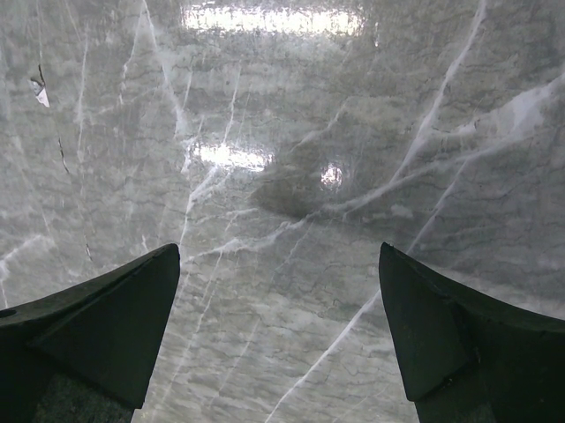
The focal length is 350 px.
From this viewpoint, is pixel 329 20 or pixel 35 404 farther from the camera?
pixel 329 20

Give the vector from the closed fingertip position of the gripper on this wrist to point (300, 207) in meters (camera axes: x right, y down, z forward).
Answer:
(0.011, -0.019, 0.015)

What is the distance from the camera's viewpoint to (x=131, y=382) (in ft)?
0.349

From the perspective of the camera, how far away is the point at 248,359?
0.743 ft

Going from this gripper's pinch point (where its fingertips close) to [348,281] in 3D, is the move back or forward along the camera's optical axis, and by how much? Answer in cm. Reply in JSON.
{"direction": "forward", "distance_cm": 2.2}

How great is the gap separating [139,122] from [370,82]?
0.117 m

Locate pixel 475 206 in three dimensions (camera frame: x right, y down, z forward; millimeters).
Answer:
(73, -1, 135)

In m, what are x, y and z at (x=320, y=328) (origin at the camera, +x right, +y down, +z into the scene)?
(0.017, 0.066, 0.192)

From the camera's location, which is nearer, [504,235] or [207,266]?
[504,235]

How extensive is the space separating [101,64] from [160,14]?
0.045 metres

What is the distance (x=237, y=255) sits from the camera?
0.627 feet

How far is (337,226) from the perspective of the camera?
0.527 ft

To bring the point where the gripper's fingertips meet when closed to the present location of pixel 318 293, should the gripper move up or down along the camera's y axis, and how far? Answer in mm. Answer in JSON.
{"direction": "down", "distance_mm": 25}

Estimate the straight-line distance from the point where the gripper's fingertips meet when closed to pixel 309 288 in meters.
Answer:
0.044

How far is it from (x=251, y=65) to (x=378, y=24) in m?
0.052

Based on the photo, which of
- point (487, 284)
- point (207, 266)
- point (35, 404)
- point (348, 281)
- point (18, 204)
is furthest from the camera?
point (18, 204)

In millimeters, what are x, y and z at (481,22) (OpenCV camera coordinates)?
(62, -60, 110)

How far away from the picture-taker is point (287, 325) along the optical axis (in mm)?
200

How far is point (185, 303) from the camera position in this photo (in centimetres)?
22.6

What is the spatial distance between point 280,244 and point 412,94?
0.093 meters

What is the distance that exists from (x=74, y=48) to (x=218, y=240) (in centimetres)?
12.1

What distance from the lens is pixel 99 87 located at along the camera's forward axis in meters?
0.177

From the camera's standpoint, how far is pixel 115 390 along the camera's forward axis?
0.096 metres

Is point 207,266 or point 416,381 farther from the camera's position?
point 207,266

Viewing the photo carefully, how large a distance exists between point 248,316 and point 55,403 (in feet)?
0.457

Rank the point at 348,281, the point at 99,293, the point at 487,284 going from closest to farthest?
the point at 99,293
the point at 487,284
the point at 348,281

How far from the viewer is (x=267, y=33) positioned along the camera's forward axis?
136 mm
